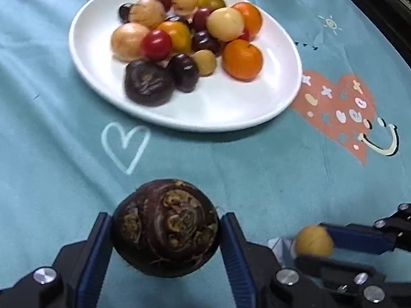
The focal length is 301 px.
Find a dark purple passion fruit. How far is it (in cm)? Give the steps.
Pixel: (165, 219)
Edges: (114, 228), (219, 228)
Apparent span = 219 - 114 = 105 px
Real span ≈ 4.1 cm
Distance from the camera = focal length · real span / apparent span = 301 · 4.1 / 105 = 11.8 cm
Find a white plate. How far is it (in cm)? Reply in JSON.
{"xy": [229, 111], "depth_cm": 28.7}
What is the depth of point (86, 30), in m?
0.305
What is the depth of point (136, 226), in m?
0.108
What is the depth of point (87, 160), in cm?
24.1
